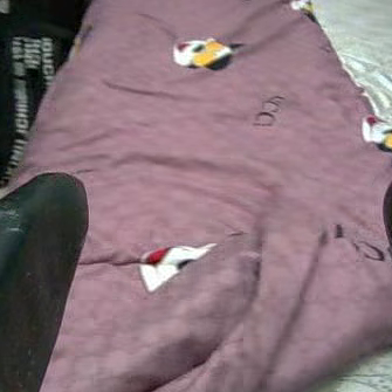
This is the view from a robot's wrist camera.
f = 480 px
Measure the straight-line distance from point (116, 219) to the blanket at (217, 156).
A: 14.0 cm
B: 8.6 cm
A

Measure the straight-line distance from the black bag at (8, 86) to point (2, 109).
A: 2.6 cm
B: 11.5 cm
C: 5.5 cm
C

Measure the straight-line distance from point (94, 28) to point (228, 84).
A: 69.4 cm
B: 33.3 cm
B

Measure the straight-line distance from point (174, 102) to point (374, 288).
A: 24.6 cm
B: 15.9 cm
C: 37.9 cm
C

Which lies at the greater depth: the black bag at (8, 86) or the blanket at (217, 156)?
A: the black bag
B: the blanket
A

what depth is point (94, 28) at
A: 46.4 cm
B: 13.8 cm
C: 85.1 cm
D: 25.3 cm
C

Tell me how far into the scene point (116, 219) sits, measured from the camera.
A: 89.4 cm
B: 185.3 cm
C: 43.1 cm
C

